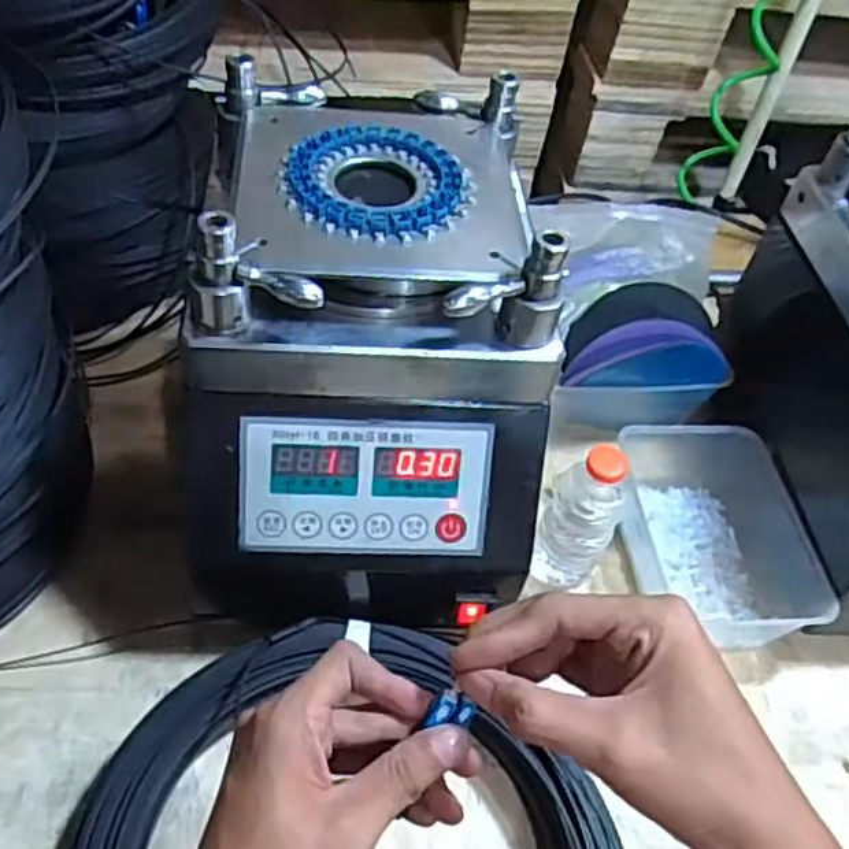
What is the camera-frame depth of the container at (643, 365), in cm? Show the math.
Opposite edges: (561, 373), (732, 373)
True size parallel to the image plane ≈ 14.8 cm
Apparent size = 732 − 561 = 171 px
Focal length ≈ 820 px
Depth = focal length × true size ÷ apparent size = 820 × 14.8 ÷ 171 = 71.0 cm
